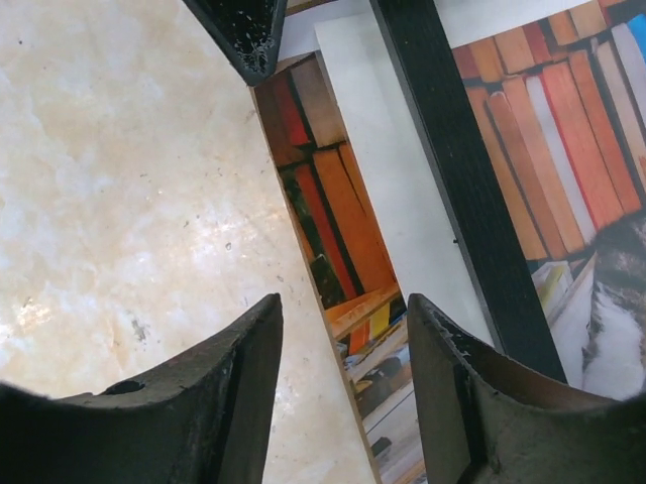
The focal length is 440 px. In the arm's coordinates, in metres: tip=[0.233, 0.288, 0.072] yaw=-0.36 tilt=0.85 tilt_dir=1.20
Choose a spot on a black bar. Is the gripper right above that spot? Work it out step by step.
Black bar: at (476, 189)
Spot straight below the gripper: (345, 286)
Offset right in the image ~ 0.056 m
Offset up in the image ~ 0.044 m
Image right, in the arm's axes = (cos(yaw), sin(yaw)) = (cos(-0.36), sin(-0.36)) = (0.936, -0.352)
Image up, in the arm's axes = (-sin(yaw), cos(yaw)) = (0.352, 0.936)
Move = offset right * image right + offset up * image up = 0.056 * (0.936, -0.352) + 0.044 * (0.352, 0.936) = (0.068, 0.021) m
Goal = tip + move = (0.233, 0.288) + (0.068, 0.021) = (0.301, 0.309) m
Length of the move = sqrt(0.068**2 + 0.021**2) = 0.071 m
Lined up (within 0.02 m)? 0.071 >= 0.02, so no
